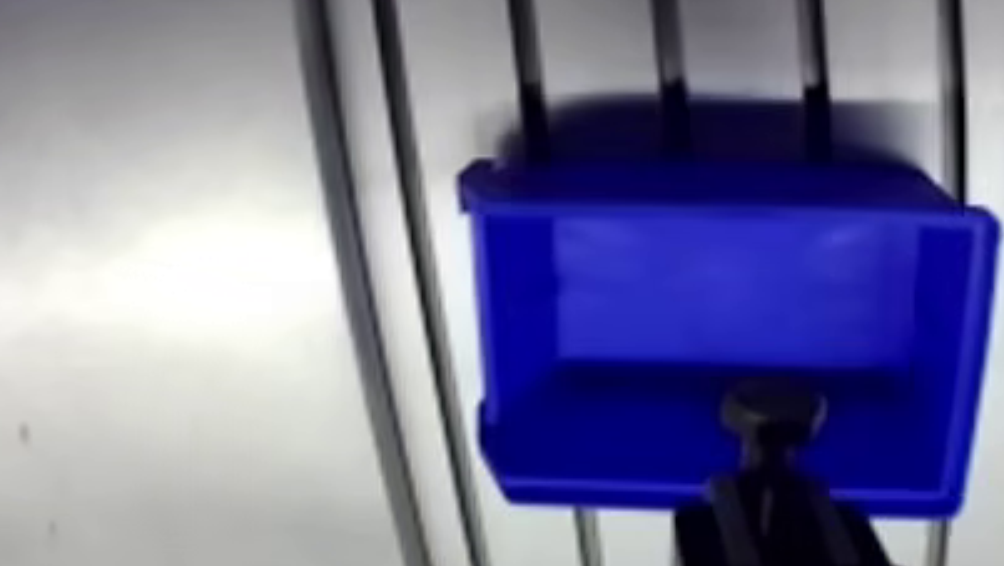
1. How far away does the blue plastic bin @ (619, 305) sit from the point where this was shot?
35.8 cm
